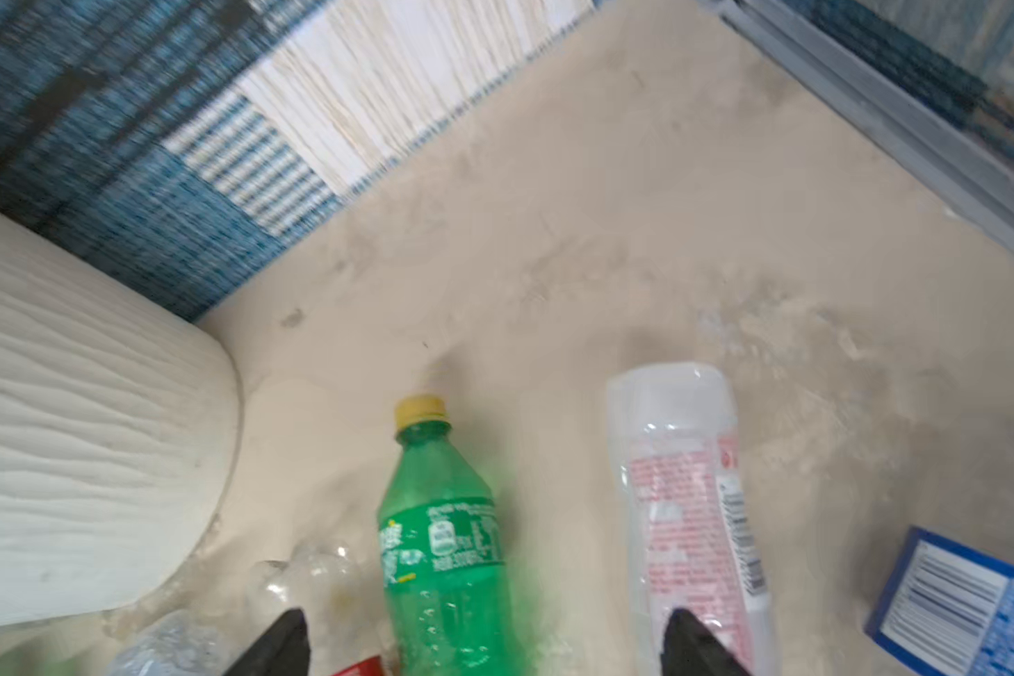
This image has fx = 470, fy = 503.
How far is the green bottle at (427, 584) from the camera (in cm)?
22.0
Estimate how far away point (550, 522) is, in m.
0.257
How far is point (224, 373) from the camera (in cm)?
35.3
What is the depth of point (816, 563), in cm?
20.8
